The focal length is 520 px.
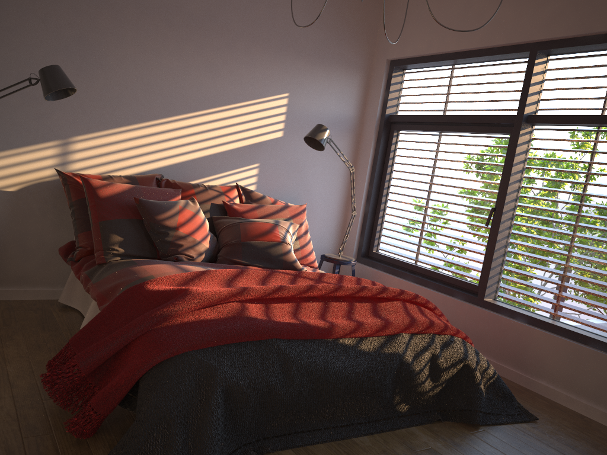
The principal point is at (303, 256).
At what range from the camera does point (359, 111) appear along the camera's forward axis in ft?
16.7

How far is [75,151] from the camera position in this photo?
149 inches

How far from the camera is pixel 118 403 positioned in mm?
2128

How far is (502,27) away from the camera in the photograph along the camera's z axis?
387 centimetres

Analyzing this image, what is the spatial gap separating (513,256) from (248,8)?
286 cm

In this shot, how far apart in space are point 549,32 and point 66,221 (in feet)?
12.0

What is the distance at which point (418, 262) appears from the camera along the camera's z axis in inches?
185

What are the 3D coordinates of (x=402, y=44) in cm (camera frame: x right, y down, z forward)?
(89, -190, 472)

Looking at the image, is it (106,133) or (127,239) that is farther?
(106,133)

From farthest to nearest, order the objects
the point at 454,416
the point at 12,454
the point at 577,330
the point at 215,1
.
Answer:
the point at 215,1 > the point at 577,330 > the point at 454,416 > the point at 12,454

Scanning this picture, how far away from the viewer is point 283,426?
2376 millimetres

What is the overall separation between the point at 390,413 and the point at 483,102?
8.84ft

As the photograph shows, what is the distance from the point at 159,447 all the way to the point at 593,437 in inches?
95.4

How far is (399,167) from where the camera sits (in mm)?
4948

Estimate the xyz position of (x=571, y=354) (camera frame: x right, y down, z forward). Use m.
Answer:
(1.71, 0.63, 3.36)

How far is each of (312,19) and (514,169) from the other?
86.0 inches

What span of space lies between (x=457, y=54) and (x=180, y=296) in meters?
3.16

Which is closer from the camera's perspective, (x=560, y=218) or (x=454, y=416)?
(x=454, y=416)

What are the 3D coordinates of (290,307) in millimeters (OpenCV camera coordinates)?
(-67, 257, 2651)

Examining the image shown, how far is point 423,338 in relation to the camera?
2.90m

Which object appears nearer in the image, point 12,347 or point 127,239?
point 12,347

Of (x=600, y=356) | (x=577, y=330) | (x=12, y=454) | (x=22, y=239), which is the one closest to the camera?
(x=12, y=454)

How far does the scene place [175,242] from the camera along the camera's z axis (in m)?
3.40
